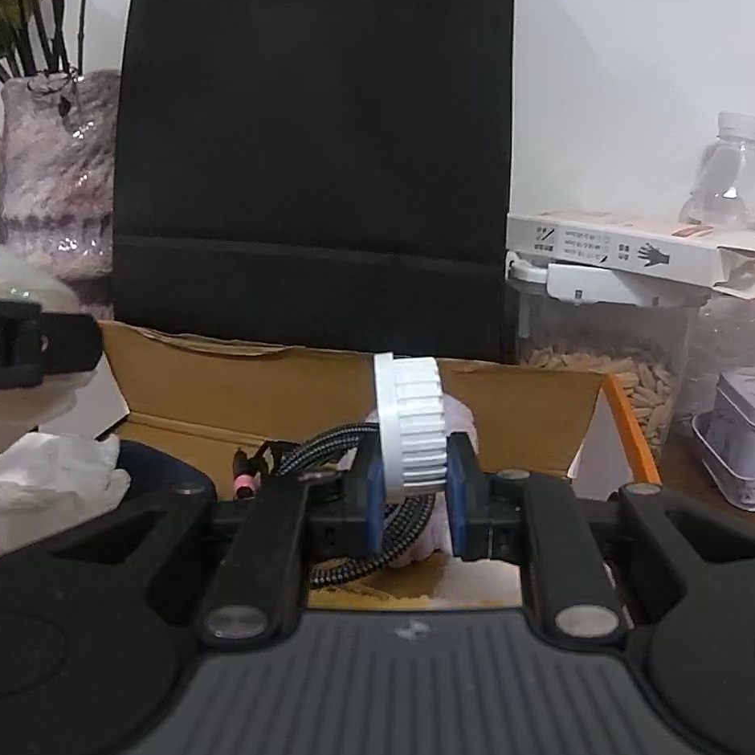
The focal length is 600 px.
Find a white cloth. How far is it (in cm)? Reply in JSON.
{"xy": [44, 485], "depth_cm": 20.2}
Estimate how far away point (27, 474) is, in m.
0.212
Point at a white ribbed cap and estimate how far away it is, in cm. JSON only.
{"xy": [410, 394], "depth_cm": 13.2}
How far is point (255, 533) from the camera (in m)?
0.075
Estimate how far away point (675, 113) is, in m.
0.379
